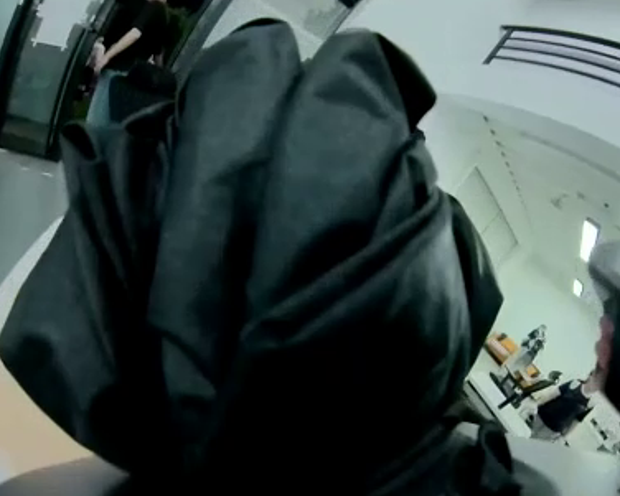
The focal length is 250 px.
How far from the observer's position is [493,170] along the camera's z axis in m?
3.03

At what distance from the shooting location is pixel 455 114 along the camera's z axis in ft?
8.07

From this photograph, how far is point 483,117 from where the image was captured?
2482 mm

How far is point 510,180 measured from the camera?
3182 mm

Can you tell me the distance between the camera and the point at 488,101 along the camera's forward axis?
70.46 inches
